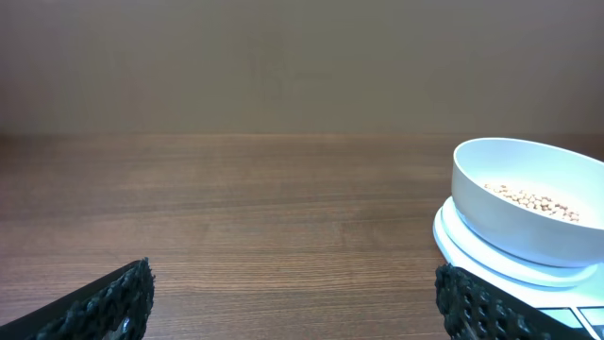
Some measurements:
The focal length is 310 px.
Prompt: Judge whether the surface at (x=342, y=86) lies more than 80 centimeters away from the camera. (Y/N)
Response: N

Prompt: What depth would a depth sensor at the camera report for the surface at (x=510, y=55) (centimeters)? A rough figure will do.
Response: 57

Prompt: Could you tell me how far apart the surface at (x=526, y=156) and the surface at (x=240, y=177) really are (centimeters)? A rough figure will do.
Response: 38

